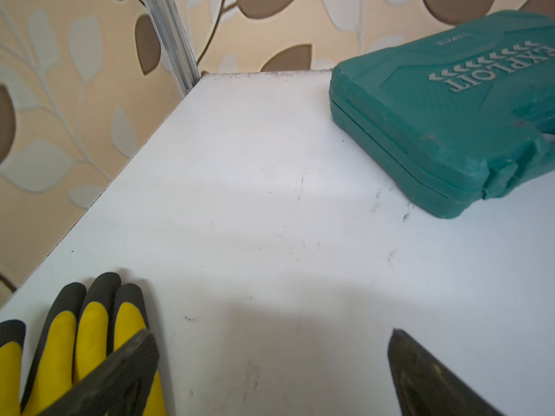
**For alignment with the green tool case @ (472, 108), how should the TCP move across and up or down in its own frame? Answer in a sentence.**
Adjust 6 inches to the right and 3 inches up.

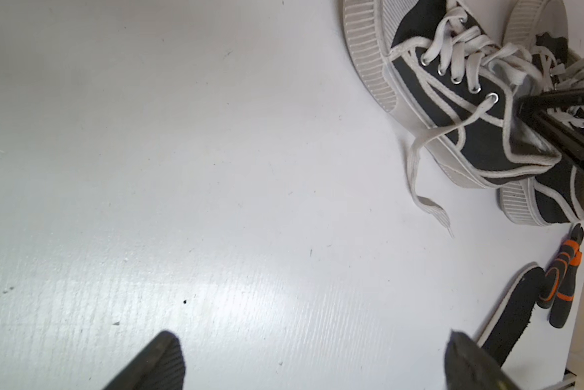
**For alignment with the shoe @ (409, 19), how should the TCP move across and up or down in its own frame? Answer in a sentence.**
Adjust 3 inches to the right and 3 inches up.

